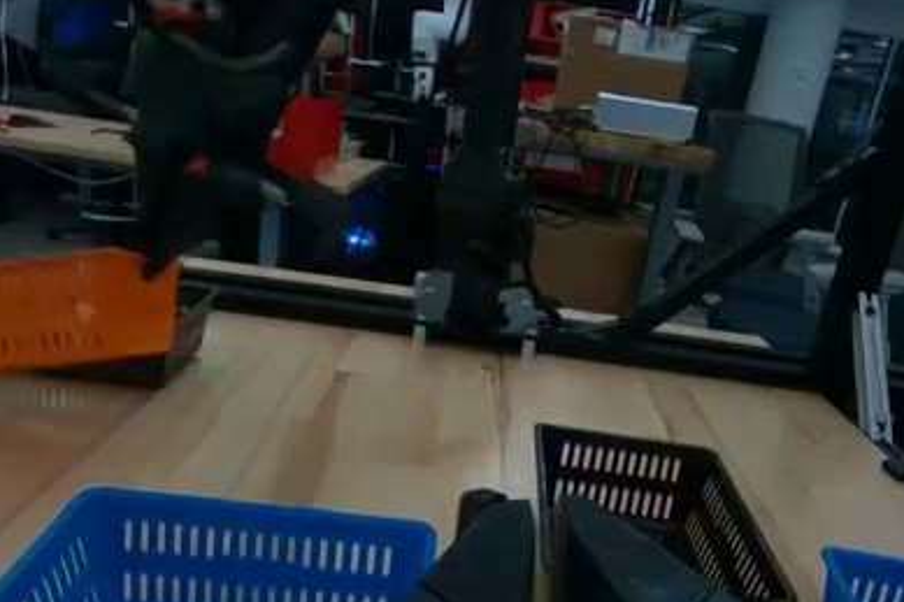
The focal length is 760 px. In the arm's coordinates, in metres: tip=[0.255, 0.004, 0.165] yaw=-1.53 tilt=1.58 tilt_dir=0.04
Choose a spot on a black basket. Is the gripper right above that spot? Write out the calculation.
Black basket: pixel (658, 482)
Where the gripper would land: below the picture
Error right in the picture ≈ 0.118 m
Error up in the picture ≈ 0.333 m
Picture right, in the arm's axes = (cos(yaw), sin(yaw)) = (cos(-1.53), sin(-1.53)) = (0.041, -0.999)
Picture up, in the arm's axes = (-sin(yaw), cos(yaw)) = (0.999, 0.041)
Move = error right × picture right + error up × picture up = 0.118 × (0.041, -0.999) + 0.333 × (0.999, 0.041) = (0.338, -0.104) m
New position = tip + move = (0.255, 0.004) + (0.338, -0.104) = (0.593, -0.100) m
Length of the move = √(0.338² + (-0.104)²) = 0.354 m
Lined up (within 0.02 m)? 0.354 ≥ 0.02, so no
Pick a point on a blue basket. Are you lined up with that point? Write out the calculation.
Blue basket: pixel (163, 584)
Where the gripper would land: below the picture
Error right in the picture ≈ -0.138 m
Error up in the picture ≈ 0.202 m
Picture right, in the arm's axes = (cos(yaw), sin(yaw)) = (cos(-1.53), sin(-1.53)) = (0.041, -0.999)
Picture up, in the arm's axes = (-sin(yaw), cos(yaw)) = (0.999, 0.041)
Move = error right × picture right + error up × picture up = -0.138 × (0.041, -0.999) + 0.202 × (0.999, 0.041) = (0.196, 0.146) m
New position = tip + move = (0.255, 0.004) + (0.196, 0.146) = (0.451, 0.150) m
Length of the move = √(0.196² + 0.146²) = 0.244 m
Lined up (within 0.02 m)? 0.244 ≥ 0.02, so no
